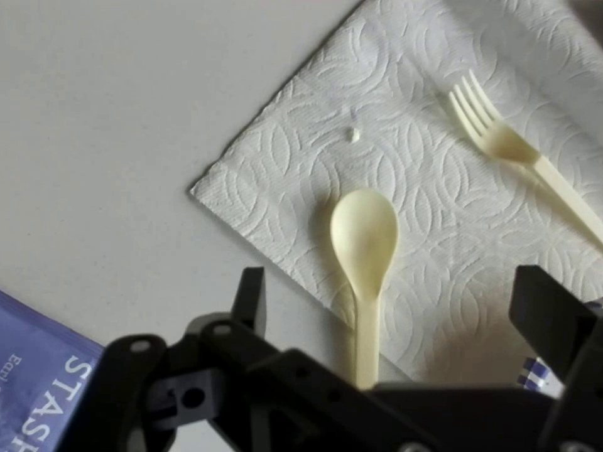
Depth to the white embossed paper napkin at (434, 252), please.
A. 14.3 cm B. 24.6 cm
B
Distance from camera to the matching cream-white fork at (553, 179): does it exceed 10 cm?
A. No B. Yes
B
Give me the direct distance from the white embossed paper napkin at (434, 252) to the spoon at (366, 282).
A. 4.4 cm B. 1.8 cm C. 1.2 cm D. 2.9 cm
A
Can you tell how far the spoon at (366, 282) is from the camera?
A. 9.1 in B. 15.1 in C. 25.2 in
A
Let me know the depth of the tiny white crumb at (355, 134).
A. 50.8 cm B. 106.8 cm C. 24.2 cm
C
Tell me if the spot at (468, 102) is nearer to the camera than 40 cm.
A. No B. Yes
B
